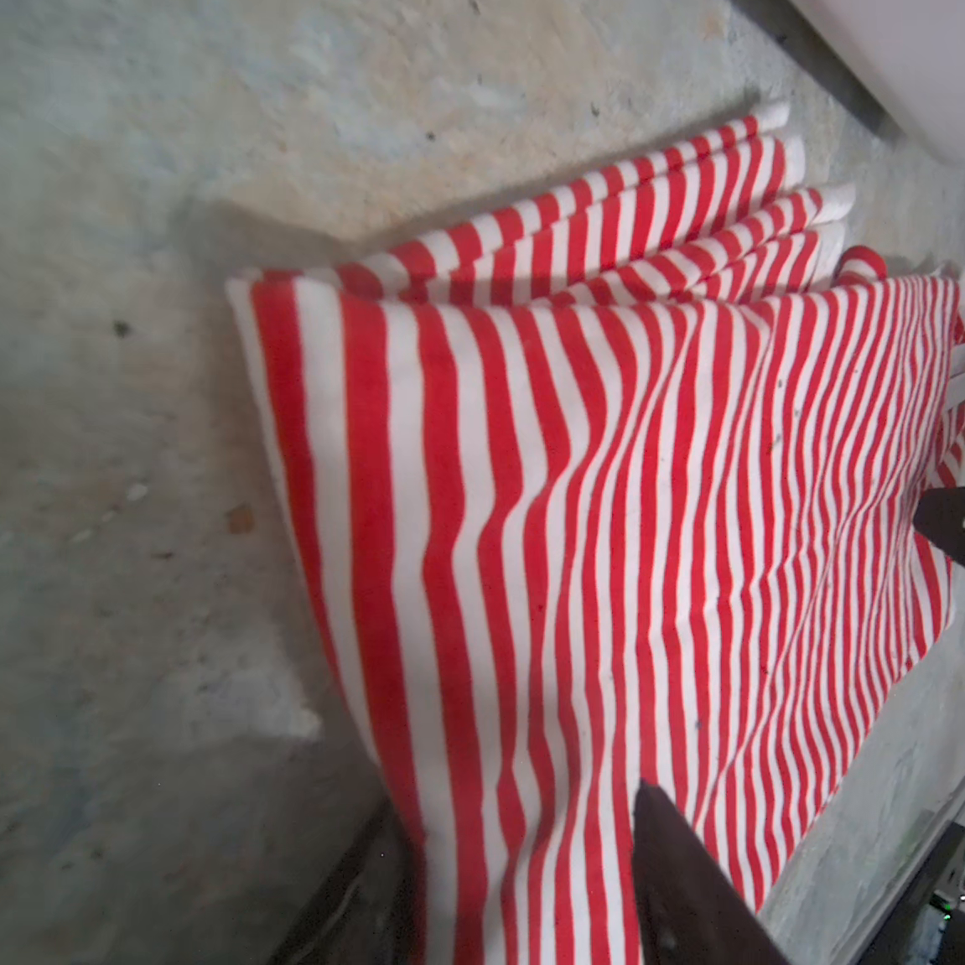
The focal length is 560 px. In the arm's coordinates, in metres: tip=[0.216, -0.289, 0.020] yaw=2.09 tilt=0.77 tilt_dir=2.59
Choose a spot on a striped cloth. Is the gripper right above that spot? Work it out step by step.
Striped cloth: at (613, 432)
Where the gripper would land: (510, 808)
Offset right in the picture ≈ 0.023 m
Offset up in the picture ≈ 0.060 m
Picture right, in the arm's axes = (cos(yaw), sin(yaw)) = (cos(2.09), sin(2.09)) = (-0.496, 0.868)
Picture up, in the arm's axes = (-sin(yaw), cos(yaw)) = (-0.868, -0.496)
Move = offset right * picture right + offset up * picture up = 0.023 * (-0.496, 0.868) + 0.060 * (-0.868, -0.496) = (-0.063, -0.010) m
Goal = tip + move = (0.216, -0.289) + (-0.063, -0.010) = (0.153, -0.299) m
Length of the move = sqrt((-0.063)^2 + (-0.010)^2) = 0.064 m
Lined up (within 0.02 m)? 0.064 >= 0.02, so no
